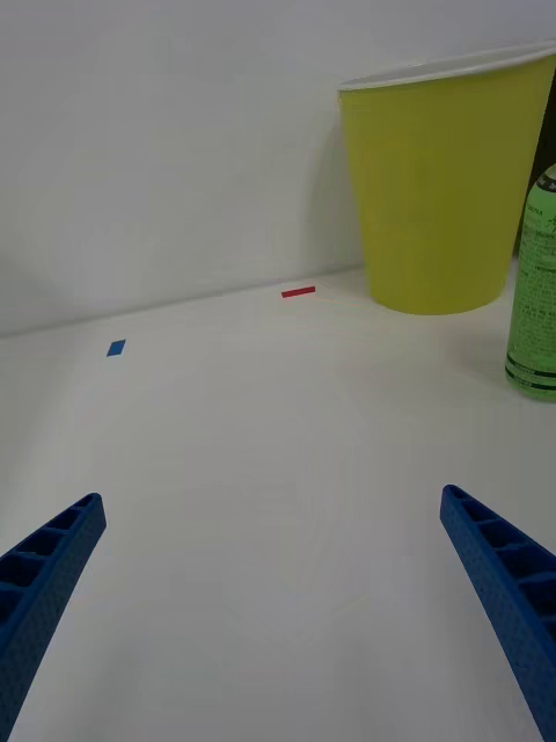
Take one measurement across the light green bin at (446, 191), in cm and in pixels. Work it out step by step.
Actual size ≈ 27.6 cm
Edge pixels: (444, 62), (486, 303)
Size in the image = sqrt((486 - 444)^2 + (303 - 62)^2) = 245 px
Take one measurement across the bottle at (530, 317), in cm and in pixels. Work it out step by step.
Actual size ≈ 15.6 cm
Edge pixels: (530, 189), (530, 395)
Size in the image = 395 - 189 = 206 px
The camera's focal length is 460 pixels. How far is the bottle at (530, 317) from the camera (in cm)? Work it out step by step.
Depth = focal length * actual size / size in the image = 460 * 15.6 / 206 = 34.8 cm
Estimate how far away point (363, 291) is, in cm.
57.8
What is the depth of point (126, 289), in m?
0.633
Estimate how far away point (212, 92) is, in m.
0.511
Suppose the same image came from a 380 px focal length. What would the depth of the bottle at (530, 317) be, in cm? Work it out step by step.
Depth = focal length * actual size / size in the image = 380 * 15.6 / 206 = 28.8 cm
